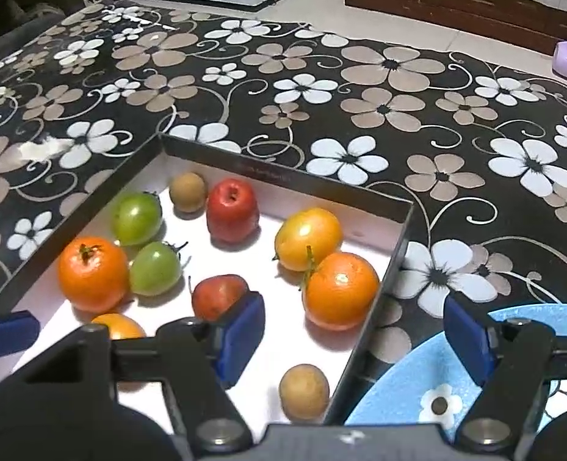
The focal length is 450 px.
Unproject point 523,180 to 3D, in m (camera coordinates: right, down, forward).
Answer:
(0.172, -0.034, 0.293)

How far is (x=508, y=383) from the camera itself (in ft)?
0.225

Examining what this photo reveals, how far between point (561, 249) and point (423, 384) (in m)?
0.145

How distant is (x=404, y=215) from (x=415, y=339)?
2.58 inches

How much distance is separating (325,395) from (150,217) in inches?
5.78

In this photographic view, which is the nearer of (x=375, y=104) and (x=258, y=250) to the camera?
(x=258, y=250)

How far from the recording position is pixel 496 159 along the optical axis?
0.312 meters

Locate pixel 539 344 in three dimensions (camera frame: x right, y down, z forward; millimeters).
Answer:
(50, 24, 78)

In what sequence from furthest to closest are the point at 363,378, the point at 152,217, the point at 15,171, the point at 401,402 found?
the point at 15,171 → the point at 152,217 → the point at 363,378 → the point at 401,402

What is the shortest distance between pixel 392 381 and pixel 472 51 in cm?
153.4

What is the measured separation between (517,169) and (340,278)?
7.36 inches

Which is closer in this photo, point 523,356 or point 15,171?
point 523,356

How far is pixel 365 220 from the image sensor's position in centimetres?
25.0

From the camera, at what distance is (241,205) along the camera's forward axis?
25.6cm

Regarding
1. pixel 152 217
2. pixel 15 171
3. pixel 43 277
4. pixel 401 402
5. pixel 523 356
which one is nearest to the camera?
pixel 523 356

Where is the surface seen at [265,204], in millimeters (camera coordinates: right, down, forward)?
(-11, -16, 281)

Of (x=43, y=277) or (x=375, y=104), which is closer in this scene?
(x=43, y=277)

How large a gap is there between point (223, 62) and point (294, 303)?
304mm

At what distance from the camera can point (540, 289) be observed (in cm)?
23.2

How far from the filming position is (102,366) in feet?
0.253

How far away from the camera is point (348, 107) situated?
373 millimetres

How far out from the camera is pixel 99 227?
0.263m

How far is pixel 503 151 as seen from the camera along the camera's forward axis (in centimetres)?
31.9
